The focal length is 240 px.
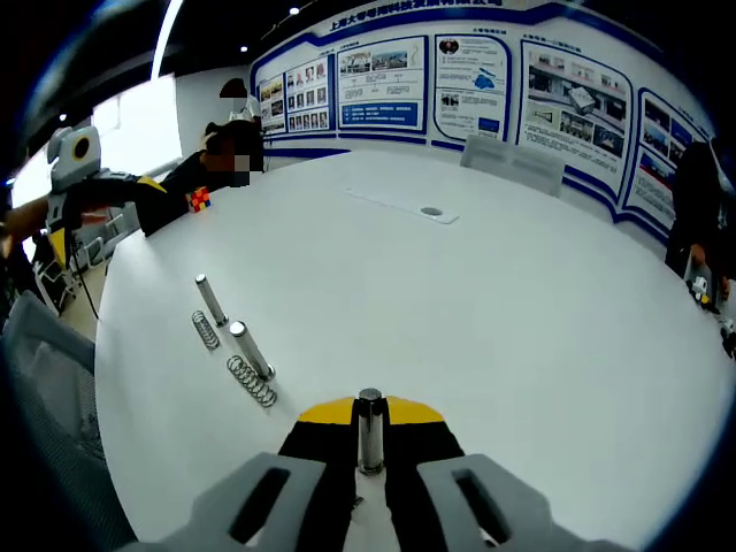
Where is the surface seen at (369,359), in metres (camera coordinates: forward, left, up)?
(0.188, 0.002, -0.059)

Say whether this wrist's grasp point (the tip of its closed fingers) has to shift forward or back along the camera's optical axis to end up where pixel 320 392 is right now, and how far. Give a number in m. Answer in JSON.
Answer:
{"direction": "forward", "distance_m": 0.039}

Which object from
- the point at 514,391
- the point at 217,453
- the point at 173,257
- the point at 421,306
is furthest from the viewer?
the point at 173,257

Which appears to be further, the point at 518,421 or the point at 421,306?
the point at 421,306

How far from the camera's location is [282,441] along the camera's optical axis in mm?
131

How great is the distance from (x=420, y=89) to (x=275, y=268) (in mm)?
2303

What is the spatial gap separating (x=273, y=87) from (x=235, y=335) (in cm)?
442.1

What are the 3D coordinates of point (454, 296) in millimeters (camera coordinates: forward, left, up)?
(247, -87, -12)

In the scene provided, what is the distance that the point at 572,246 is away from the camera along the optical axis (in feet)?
1.178

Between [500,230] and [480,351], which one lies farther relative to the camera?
[500,230]

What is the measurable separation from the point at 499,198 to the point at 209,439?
702mm

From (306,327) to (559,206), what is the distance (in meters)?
0.803

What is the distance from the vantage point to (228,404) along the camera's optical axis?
148 mm

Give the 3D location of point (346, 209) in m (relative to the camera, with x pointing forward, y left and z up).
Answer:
(0.435, 0.047, 0.140)

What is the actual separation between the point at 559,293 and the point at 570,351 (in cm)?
9.9

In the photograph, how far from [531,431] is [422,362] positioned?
108 mm

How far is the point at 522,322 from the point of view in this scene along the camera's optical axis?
0.703ft

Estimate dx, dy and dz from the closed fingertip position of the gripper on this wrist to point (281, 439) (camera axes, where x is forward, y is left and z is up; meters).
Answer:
(0.007, 0.066, -0.043)

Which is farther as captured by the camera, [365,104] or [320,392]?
[365,104]

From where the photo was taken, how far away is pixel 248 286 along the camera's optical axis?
0.261 m

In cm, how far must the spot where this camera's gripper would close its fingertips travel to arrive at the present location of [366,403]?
2.3

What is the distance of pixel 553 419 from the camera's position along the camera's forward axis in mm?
130

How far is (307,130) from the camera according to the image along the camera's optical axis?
9.257ft

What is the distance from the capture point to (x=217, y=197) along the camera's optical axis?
590 mm

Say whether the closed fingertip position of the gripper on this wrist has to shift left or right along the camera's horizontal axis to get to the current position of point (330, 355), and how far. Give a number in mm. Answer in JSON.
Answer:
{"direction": "left", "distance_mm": 38}

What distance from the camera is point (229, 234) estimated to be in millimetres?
378

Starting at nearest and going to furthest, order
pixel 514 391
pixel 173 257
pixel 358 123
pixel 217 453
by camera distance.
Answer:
pixel 217 453 < pixel 514 391 < pixel 173 257 < pixel 358 123
